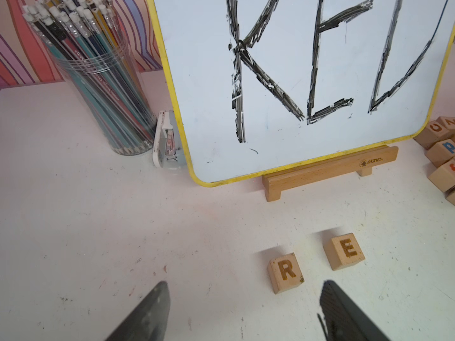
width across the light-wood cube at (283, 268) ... 33 millimetres
